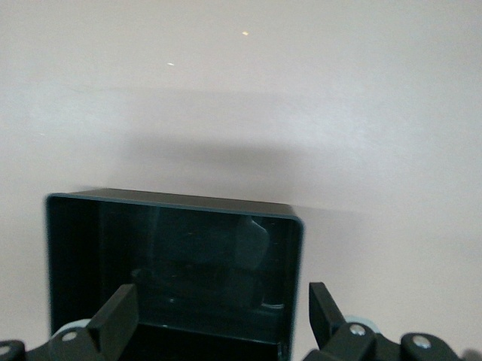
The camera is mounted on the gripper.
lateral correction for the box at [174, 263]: left
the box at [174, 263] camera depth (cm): 45
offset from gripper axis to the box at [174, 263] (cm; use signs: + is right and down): -9, 10
